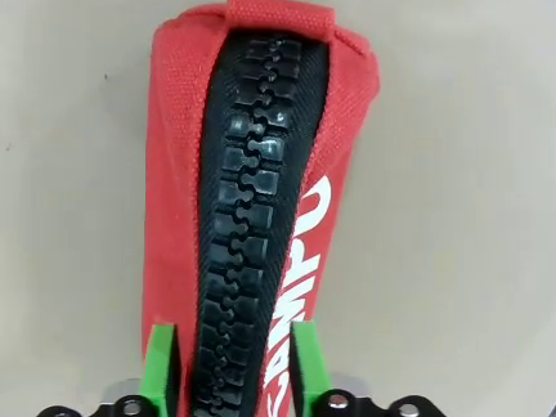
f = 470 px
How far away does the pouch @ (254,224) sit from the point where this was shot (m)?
0.111 m.
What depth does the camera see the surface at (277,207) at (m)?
0.111 m.
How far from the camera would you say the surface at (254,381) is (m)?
0.119 m.
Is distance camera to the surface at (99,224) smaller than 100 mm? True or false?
False.
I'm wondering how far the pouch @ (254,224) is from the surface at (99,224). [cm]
13.1 cm.
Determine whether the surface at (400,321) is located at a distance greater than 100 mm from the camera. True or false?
True.
